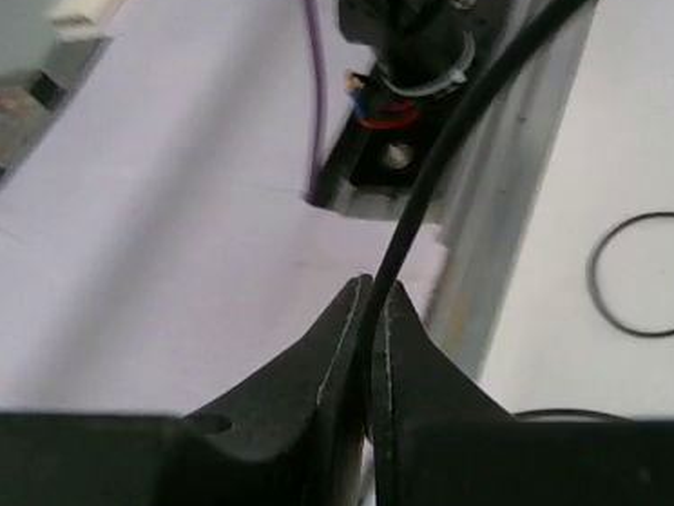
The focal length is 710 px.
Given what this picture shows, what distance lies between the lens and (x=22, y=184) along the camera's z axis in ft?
2.317

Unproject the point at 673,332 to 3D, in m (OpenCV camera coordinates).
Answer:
(0.154, 0.037, 0.314)

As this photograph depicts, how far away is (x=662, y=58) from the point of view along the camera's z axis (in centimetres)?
40.6

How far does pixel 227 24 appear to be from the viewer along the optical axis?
695 millimetres

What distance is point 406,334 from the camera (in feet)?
0.360

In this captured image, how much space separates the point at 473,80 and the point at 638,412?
24.5cm

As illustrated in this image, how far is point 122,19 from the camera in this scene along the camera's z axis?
82.1 cm

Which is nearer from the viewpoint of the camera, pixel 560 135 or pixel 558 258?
pixel 558 258

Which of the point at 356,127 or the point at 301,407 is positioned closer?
the point at 301,407

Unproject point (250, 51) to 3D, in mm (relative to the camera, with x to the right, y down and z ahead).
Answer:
(-77, -183, 644)

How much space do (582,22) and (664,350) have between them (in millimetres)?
248

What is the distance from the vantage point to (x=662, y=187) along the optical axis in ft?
1.175

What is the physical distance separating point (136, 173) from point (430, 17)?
0.307 m

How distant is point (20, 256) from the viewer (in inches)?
24.85

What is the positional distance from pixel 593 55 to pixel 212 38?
39.2cm

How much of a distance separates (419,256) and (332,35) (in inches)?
10.24

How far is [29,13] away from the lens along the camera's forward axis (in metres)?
2.248

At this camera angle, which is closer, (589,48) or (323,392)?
(323,392)

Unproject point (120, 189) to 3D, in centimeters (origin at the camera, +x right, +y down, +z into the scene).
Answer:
(-18.2, -5.4, 61.7)

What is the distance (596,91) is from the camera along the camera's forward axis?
0.417 meters

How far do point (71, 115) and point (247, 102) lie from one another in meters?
0.243

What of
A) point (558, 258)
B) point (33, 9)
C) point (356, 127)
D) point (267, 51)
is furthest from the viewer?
point (33, 9)

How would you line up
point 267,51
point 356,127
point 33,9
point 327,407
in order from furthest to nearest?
point 33,9
point 267,51
point 356,127
point 327,407
